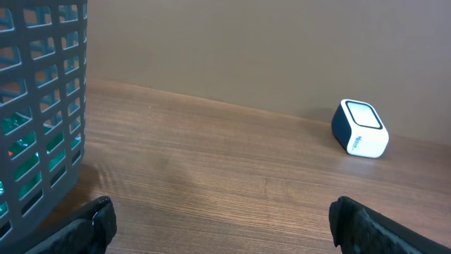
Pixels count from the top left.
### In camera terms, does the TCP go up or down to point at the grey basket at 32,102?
up

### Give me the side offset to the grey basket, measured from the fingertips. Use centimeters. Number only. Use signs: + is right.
-15.1

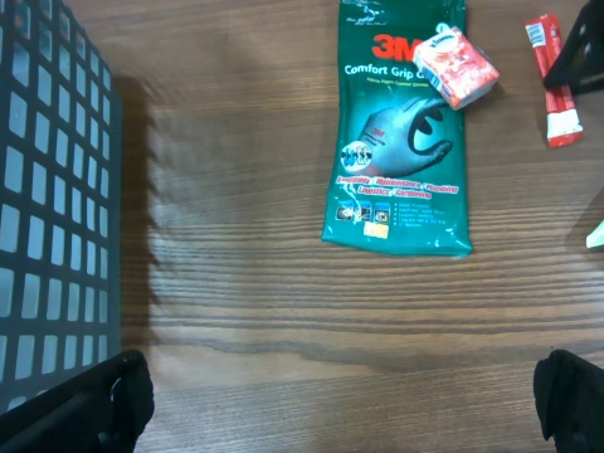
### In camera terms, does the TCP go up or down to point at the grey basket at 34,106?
up

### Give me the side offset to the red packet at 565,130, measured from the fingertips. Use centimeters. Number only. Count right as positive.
21.5

